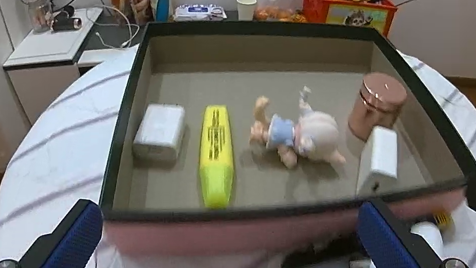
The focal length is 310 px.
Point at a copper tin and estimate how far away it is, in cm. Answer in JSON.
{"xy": [378, 106], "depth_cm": 25.4}
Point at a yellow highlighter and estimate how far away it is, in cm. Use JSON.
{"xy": [217, 156], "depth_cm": 24.6}
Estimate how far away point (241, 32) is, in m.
0.348
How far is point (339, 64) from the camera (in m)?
0.370
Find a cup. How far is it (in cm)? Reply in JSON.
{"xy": [246, 8], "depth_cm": 112.2}
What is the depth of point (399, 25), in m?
1.322
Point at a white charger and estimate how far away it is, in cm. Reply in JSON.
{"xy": [159, 131], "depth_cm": 25.6}
